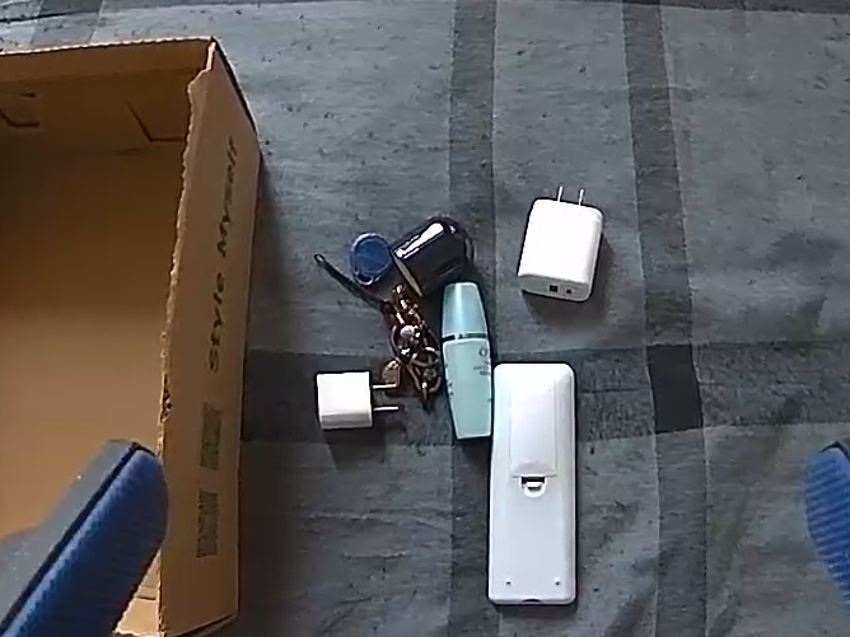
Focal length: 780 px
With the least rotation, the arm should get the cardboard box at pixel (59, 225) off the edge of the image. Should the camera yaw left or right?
right
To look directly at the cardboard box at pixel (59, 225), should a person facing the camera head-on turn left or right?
right
